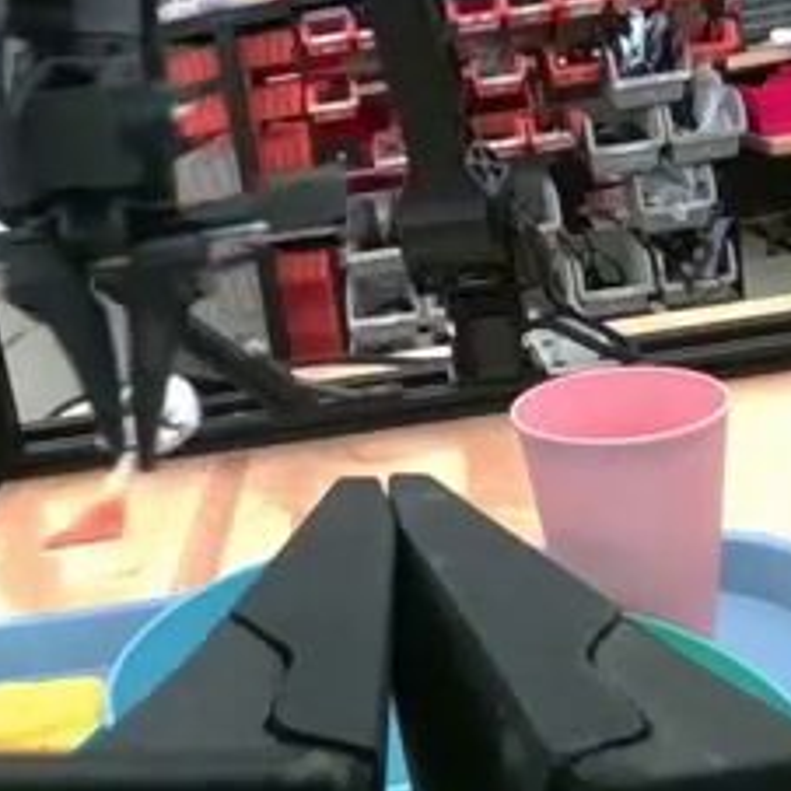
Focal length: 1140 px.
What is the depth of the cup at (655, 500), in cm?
41.0
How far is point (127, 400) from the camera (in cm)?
41.9
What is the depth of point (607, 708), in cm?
6.3
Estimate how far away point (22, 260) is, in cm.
40.3
